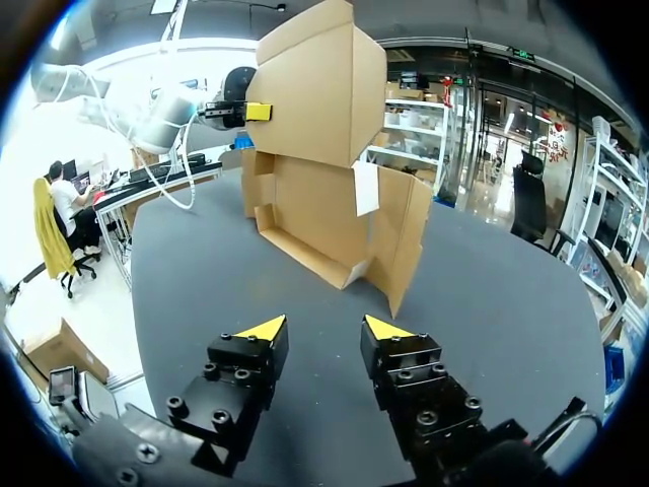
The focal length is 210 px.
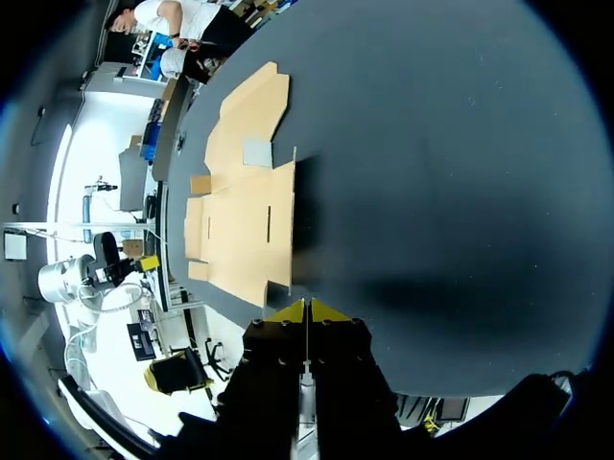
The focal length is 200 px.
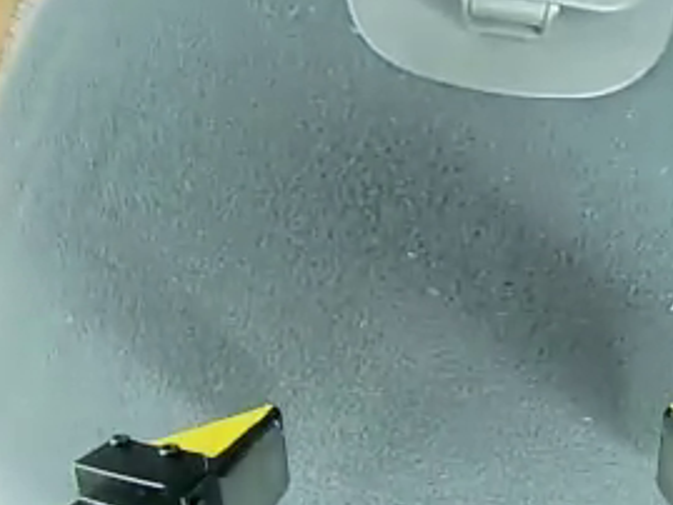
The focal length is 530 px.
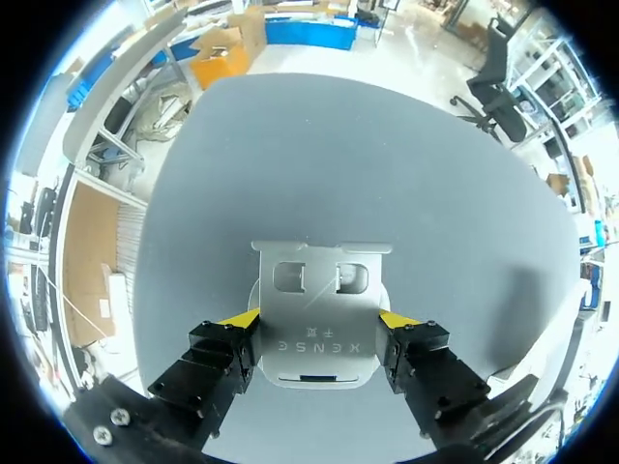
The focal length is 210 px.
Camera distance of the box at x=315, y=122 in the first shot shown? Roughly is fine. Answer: 7 inches
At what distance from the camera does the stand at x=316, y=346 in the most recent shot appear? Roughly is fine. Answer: 4 inches
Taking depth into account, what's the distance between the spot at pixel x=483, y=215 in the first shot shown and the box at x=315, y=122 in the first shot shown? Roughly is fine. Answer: 136 inches
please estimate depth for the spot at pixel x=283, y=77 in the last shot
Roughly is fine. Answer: 9 inches
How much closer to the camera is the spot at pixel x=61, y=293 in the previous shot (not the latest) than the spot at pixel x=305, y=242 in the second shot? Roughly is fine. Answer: 2 inches
